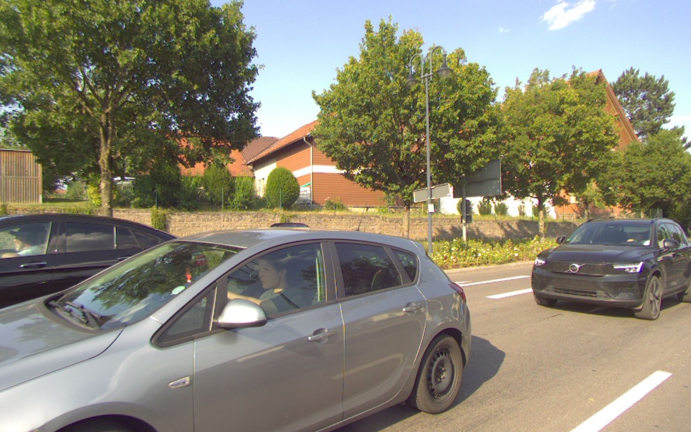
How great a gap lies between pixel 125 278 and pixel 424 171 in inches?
654

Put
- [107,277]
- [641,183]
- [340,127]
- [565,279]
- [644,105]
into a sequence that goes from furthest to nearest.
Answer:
1. [644,105]
2. [641,183]
3. [340,127]
4. [565,279]
5. [107,277]

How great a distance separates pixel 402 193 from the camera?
18213 mm

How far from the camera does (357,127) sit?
646 inches

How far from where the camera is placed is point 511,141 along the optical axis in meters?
22.6

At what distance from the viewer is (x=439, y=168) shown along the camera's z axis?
18446mm

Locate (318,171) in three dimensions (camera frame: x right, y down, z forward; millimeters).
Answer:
(-1825, -2806, 30570)

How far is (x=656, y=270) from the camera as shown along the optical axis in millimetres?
7651

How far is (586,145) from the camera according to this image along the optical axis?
22.0m

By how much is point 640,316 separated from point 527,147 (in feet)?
49.6

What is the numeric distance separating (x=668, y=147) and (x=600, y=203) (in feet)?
31.3

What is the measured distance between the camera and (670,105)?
45219 millimetres

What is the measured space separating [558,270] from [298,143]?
1031 inches

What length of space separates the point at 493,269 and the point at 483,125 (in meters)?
5.04

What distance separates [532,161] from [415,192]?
39.2 ft

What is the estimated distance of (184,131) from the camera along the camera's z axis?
38.1 ft

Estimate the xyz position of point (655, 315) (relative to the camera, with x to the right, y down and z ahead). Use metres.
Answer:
(4.90, 1.53, 7.74)

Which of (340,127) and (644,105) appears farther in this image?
(644,105)

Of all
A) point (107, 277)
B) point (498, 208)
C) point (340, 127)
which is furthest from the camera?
point (498, 208)

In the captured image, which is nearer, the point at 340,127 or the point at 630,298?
the point at 630,298

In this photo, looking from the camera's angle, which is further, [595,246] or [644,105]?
[644,105]

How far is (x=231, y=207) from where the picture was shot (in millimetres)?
25835

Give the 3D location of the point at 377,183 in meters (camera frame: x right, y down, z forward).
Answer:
(1.37, -1.35, 20.31)
